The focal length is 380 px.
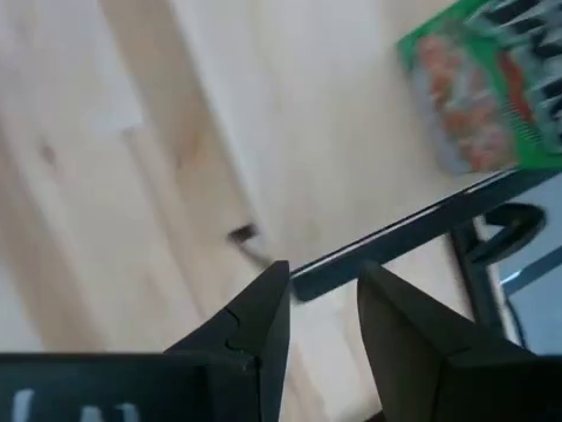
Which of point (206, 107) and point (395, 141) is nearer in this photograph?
point (395, 141)

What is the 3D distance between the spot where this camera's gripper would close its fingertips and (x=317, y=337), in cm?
25.6

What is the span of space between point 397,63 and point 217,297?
0.737 feet

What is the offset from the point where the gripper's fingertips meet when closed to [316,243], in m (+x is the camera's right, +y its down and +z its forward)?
(0.004, -0.004, 0.072)

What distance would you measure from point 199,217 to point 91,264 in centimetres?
8.8

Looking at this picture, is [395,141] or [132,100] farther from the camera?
[132,100]

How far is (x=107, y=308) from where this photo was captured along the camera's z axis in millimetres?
295

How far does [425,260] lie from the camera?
0.373 meters

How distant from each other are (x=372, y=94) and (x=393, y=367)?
0.468ft

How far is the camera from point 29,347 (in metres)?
0.281

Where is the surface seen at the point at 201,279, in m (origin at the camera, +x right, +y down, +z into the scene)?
(-0.065, 0.056, 0.314)

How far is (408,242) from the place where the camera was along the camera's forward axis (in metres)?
0.161

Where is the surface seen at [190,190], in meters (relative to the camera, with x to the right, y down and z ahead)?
(-0.073, -0.016, 0.308)

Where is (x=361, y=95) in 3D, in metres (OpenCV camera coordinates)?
(0.039, -0.056, 0.184)

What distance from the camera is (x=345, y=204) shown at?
0.603ft

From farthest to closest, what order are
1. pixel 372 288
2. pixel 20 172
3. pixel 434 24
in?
pixel 20 172
pixel 434 24
pixel 372 288

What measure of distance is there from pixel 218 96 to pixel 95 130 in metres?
0.165

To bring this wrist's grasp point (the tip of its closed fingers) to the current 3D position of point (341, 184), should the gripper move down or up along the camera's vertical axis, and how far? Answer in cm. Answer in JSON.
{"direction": "up", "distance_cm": 3.2}

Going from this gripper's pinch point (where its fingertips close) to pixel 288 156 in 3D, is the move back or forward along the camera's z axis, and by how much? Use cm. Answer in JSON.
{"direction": "forward", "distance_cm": 6.7}

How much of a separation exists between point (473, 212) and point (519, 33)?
0.075 metres

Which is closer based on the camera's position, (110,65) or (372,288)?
(372,288)

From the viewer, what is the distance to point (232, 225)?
1.047 feet

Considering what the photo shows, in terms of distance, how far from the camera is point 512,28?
0.429ft

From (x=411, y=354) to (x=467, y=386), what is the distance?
0.017 metres

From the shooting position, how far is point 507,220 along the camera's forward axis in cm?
38.0

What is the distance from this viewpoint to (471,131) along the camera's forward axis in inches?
6.50

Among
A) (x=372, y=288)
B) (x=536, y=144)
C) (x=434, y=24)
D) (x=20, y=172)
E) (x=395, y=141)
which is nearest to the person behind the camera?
(x=372, y=288)
